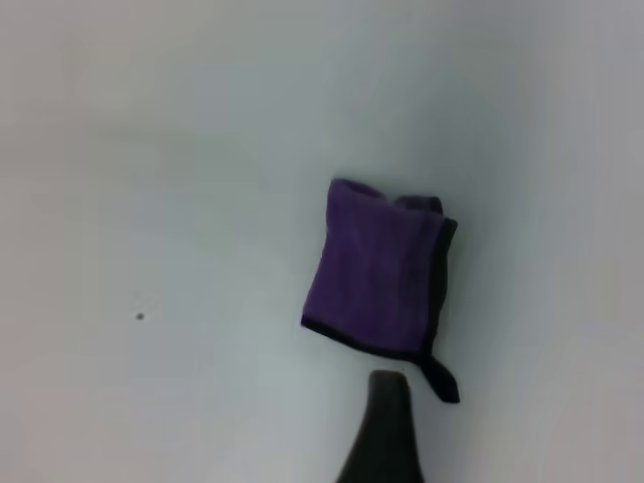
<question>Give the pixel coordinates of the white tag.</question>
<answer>no white tag visible</answer>
